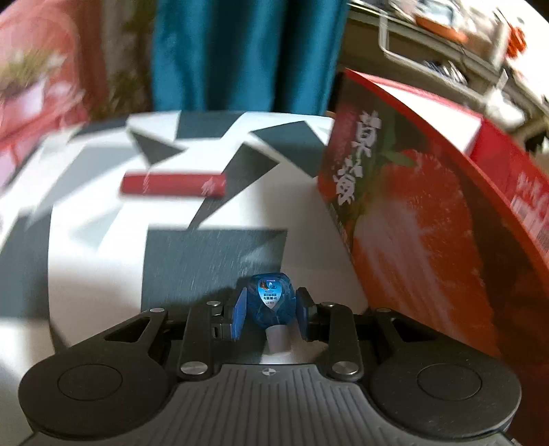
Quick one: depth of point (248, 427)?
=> ~4.0 cm
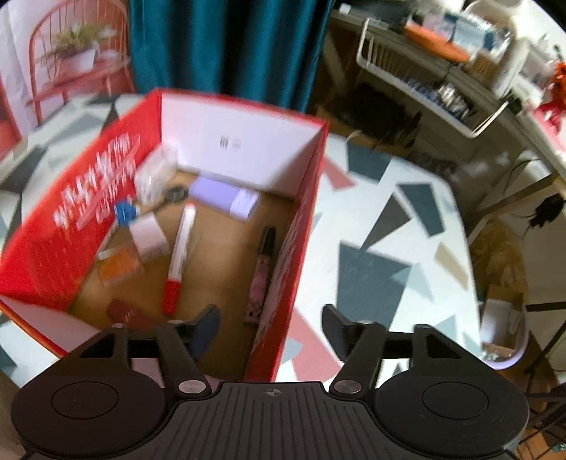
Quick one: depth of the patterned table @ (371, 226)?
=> ~36.8 cm
